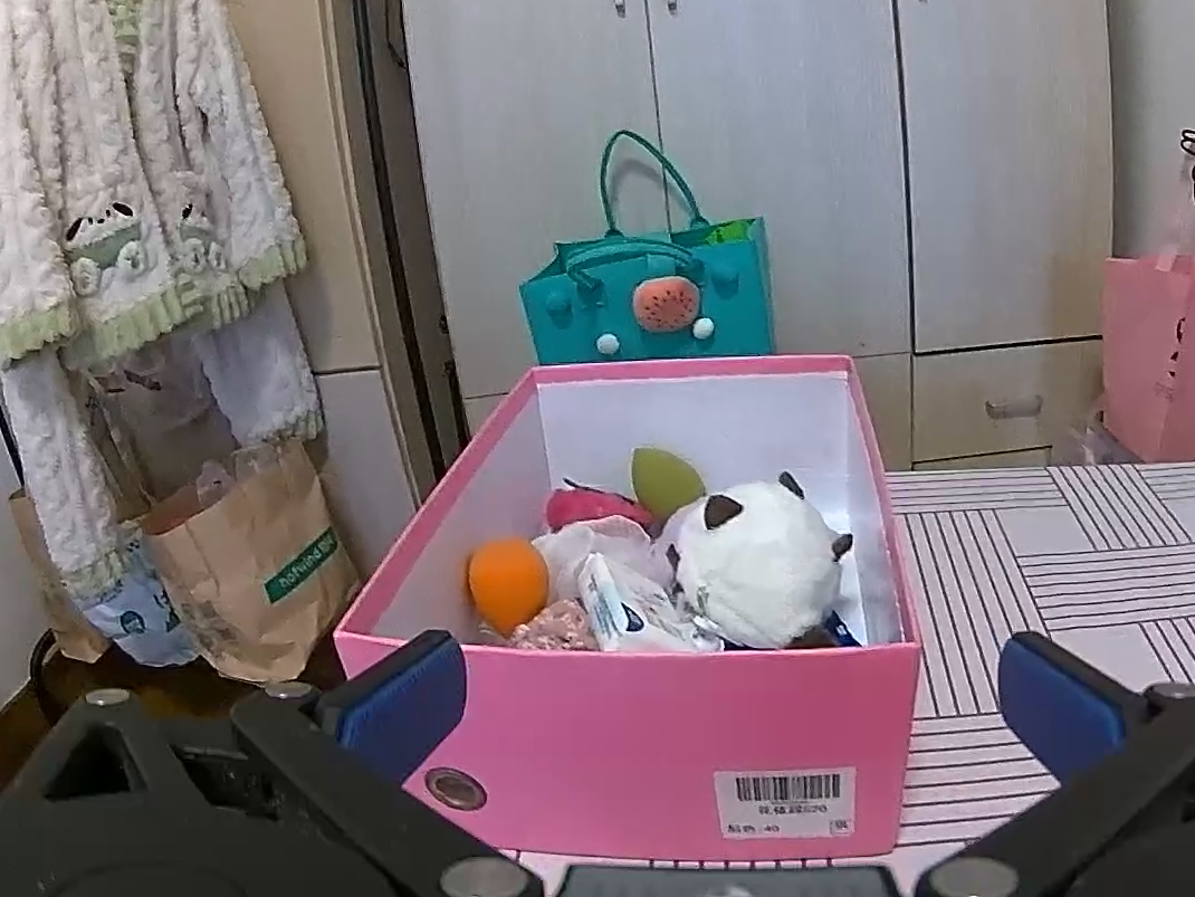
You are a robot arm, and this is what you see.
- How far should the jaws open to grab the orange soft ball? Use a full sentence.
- The orange soft ball measures 4.3cm across.
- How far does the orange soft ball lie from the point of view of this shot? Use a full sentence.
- In camera coordinates, the orange soft ball has a depth of 39.5cm.
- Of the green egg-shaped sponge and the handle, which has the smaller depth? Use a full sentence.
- When the green egg-shaped sponge and the handle are compared by distance to the camera, the closer is the green egg-shaped sponge.
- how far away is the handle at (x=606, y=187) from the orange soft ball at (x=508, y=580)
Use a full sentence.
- The actual distance between the orange soft ball and the handle is close to 87.1cm.
